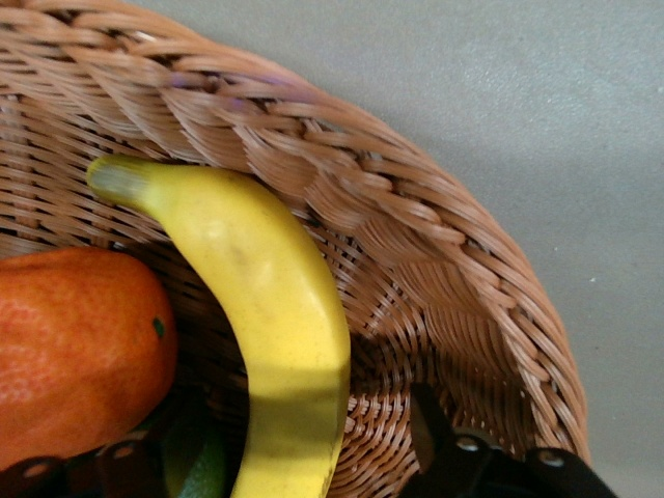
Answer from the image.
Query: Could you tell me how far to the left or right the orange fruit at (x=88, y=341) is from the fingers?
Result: Left: 61 mm.
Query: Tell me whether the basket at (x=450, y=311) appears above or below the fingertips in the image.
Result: Above.
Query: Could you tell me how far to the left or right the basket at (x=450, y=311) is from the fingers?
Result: Right: 51 mm.
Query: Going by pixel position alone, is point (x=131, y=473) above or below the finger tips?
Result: Below.
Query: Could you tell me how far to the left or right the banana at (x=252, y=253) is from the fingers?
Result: Left: 15 mm.
